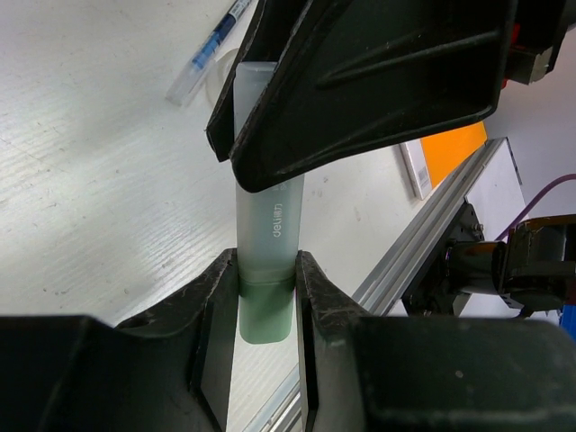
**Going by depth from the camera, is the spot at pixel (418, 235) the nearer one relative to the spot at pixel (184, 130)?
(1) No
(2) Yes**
1

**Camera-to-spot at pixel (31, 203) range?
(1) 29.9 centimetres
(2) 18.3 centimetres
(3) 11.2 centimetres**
2

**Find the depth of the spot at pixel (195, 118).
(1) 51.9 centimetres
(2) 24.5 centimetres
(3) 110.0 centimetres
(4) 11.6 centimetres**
2

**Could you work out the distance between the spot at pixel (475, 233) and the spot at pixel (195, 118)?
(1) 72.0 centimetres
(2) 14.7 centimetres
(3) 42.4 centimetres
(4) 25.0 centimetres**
3

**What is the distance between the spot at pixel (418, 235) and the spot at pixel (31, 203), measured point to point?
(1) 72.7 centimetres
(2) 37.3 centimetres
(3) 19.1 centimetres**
2

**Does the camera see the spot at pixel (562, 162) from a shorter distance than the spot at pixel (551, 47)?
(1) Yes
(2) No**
2

